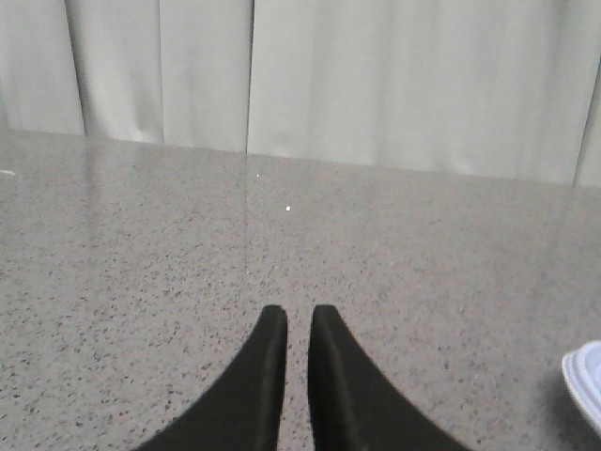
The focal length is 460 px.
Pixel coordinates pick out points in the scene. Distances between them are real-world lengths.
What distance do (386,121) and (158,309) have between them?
424 millimetres

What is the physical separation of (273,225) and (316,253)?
6.3 centimetres

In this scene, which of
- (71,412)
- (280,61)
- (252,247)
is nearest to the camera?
(71,412)

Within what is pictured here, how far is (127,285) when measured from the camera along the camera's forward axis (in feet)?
1.019

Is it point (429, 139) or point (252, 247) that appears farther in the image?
point (429, 139)

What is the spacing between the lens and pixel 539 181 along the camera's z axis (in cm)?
61.7

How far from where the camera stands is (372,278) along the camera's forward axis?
34.3 cm

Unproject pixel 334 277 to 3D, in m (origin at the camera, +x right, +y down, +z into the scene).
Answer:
(0.025, 0.052, 0.341)

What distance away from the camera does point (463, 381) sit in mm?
248

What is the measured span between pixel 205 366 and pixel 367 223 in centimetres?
23.9

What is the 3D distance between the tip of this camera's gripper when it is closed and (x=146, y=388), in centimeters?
14.4

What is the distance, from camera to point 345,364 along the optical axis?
0.278 ft

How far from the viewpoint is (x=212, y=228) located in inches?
15.96

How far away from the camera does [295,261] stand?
0.359 meters

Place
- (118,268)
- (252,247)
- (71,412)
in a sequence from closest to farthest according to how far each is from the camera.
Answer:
1. (71,412)
2. (118,268)
3. (252,247)

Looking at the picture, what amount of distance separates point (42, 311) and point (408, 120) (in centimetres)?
48.0

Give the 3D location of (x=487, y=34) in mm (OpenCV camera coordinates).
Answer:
(226, -208, 564)

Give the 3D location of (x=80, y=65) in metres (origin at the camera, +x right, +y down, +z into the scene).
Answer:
(-0.298, -0.191, 0.630)

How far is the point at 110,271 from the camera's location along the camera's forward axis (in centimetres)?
32.7

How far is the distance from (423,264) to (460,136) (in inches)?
11.74

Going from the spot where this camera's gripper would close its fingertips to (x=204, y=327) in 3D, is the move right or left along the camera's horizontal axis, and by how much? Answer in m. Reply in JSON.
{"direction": "left", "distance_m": 0.057}

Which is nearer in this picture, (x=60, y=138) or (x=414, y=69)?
(x=414, y=69)

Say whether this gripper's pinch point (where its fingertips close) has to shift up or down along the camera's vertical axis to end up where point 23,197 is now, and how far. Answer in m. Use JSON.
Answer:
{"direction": "up", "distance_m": 0.042}

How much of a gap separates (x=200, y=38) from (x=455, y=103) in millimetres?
337

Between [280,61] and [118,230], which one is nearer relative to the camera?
[118,230]

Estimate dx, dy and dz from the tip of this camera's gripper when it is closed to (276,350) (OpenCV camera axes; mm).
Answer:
(-4, -6, -28)

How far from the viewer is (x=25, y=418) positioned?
0.671ft
